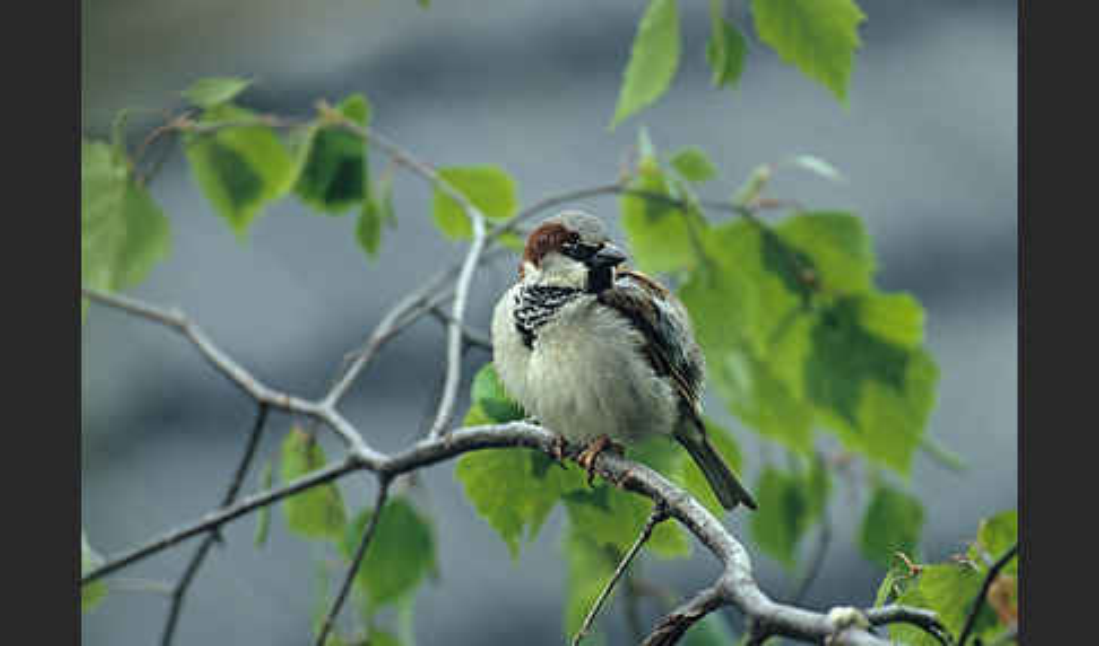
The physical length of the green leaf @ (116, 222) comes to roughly 2.4 inches.
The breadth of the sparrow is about 2.7 inches.
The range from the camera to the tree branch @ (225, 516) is 26.3 inches.
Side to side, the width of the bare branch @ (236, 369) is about 0.3 inches.
